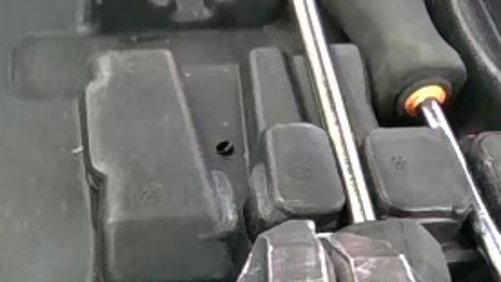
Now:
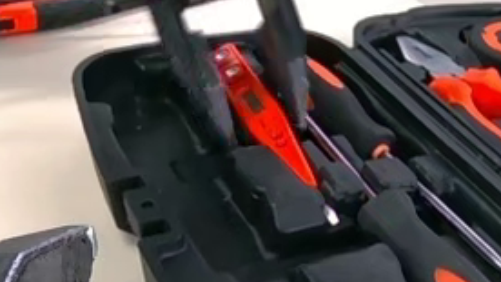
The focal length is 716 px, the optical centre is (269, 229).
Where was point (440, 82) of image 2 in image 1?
out of view
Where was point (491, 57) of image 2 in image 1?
out of view
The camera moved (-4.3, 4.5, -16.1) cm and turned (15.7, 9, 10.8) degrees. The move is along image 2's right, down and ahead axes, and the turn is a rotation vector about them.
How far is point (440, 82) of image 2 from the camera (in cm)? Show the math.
Match in image 1: out of view, so can't triangulate
Depth by eye ≈ 34.8 cm
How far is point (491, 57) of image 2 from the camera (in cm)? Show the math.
Match in image 1: out of view, so can't triangulate
Depth by eye ≈ 37.9 cm
